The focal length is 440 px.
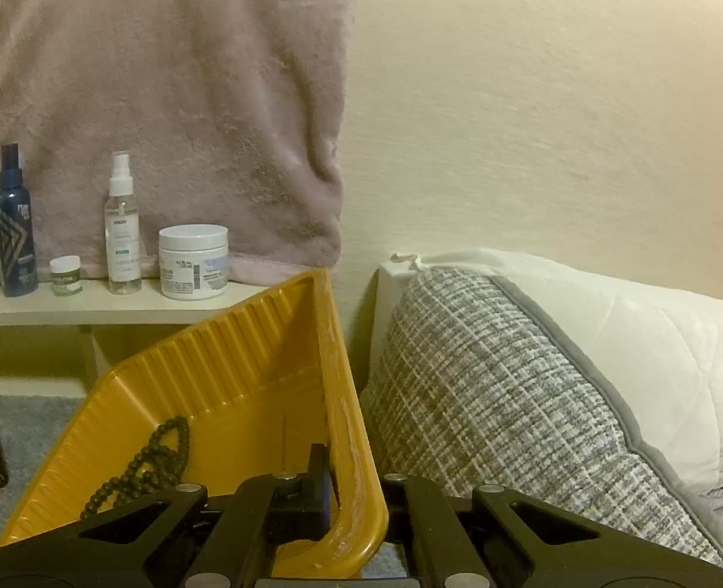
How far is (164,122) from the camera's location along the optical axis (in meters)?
0.360

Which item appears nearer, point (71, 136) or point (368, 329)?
point (71, 136)

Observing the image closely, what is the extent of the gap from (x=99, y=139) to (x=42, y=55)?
121mm

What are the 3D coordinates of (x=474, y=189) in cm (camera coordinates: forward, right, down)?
(49.2, 13.1, -12.3)

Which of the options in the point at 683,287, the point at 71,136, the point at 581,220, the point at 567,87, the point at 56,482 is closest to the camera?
the point at 56,482

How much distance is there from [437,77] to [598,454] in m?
0.410

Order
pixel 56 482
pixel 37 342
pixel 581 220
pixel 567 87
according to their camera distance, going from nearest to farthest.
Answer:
pixel 56 482 < pixel 37 342 < pixel 567 87 < pixel 581 220

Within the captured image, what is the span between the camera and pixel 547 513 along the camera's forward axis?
0.069 metres

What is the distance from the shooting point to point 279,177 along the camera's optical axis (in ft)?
1.295

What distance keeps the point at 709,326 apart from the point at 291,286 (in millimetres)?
505

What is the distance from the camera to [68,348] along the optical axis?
408mm

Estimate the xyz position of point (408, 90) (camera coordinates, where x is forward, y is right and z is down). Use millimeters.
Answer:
(444, 52, -222)

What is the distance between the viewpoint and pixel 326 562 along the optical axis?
0.251ft

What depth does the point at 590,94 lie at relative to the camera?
19.00 inches

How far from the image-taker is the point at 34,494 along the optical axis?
16.5 cm

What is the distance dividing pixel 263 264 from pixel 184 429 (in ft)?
0.568

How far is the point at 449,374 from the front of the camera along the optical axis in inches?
10.50

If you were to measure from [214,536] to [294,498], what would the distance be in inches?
1.04

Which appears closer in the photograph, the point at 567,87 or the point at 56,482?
the point at 56,482

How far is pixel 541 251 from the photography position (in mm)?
533

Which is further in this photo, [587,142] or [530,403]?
[587,142]

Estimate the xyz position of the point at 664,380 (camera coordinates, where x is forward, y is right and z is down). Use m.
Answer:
(0.371, 0.315, 0.077)

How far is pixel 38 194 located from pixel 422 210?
0.413 metres
